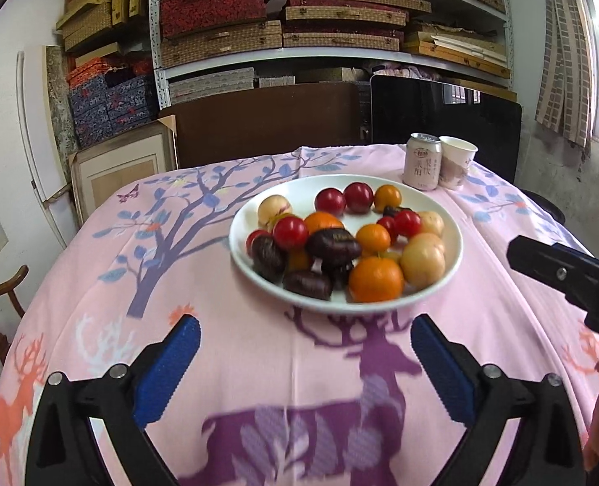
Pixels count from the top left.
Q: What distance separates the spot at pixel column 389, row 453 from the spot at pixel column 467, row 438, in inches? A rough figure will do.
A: 5 inches
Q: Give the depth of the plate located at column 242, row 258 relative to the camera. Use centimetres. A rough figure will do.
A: 24 centimetres
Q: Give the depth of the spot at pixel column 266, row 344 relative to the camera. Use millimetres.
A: 197 millimetres
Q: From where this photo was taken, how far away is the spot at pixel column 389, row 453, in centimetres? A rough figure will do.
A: 12 centimetres
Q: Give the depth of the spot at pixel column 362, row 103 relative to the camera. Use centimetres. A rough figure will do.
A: 101 centimetres
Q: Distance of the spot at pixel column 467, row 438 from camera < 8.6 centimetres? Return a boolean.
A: true
